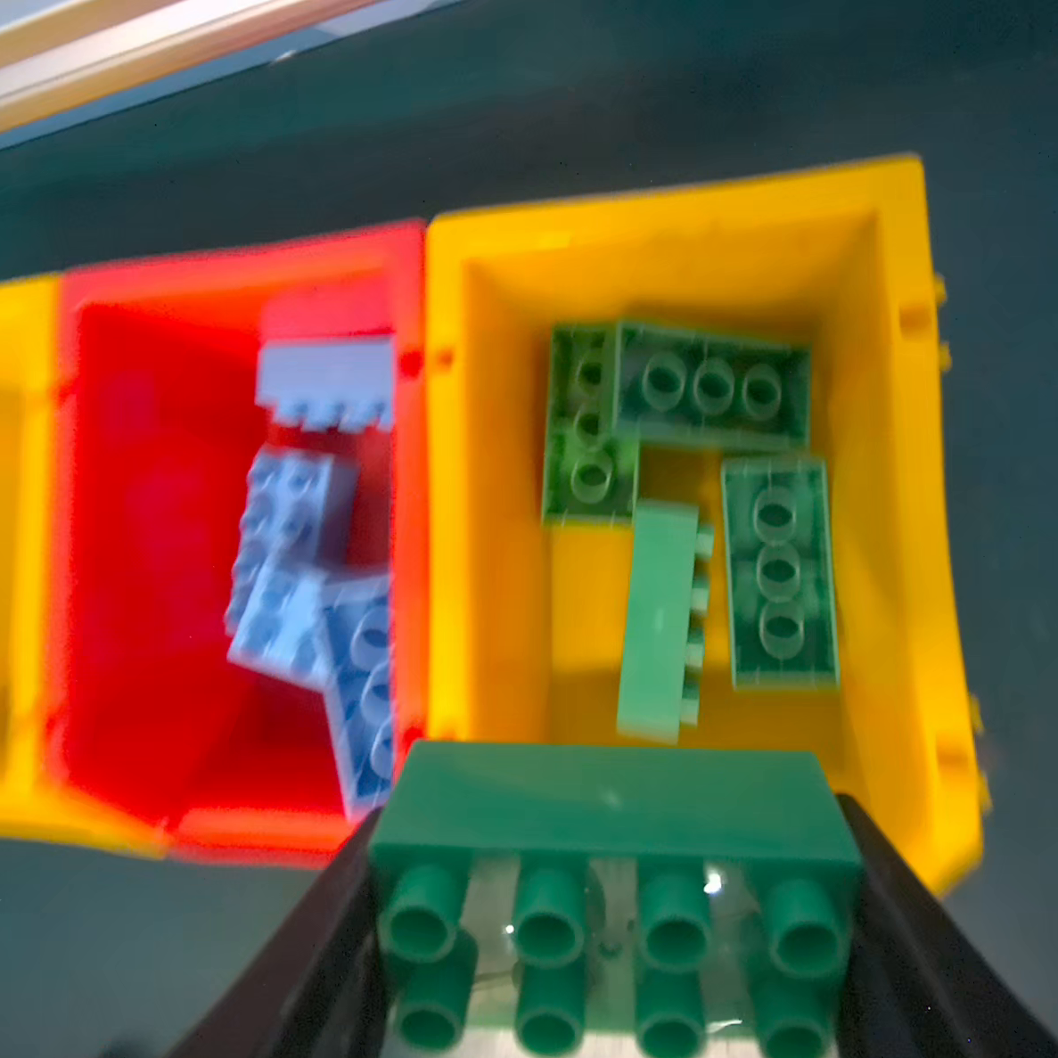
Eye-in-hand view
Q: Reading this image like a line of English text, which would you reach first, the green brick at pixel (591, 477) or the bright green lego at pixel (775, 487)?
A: the green brick
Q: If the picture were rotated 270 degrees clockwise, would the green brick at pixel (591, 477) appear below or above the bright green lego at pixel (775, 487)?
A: below
